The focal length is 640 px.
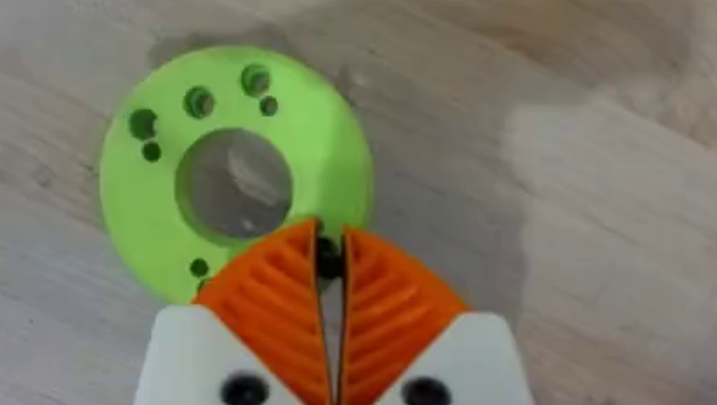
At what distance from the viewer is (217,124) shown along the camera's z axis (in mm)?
198

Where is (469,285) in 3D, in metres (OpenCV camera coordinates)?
(0.047, 0.036, 0.276)

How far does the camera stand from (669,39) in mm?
262

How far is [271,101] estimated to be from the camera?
20.1cm

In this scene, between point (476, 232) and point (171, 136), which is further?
point (476, 232)

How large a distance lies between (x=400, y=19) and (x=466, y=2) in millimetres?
26

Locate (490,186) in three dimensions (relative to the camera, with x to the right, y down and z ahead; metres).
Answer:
(0.054, -0.006, 0.269)

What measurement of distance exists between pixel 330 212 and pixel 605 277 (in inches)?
5.52

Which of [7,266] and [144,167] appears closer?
[144,167]

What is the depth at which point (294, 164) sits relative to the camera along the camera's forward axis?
0.656 ft

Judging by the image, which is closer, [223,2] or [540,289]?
[223,2]

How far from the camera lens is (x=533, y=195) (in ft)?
0.888

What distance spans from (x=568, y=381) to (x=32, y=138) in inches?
9.88

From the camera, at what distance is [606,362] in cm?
28.6

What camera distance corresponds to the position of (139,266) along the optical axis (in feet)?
0.658

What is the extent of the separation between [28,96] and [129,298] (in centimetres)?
9.2

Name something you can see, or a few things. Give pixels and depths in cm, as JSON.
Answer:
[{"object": "disc", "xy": [233, 172], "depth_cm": 26.2}]

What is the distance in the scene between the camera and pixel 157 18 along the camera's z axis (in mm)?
249
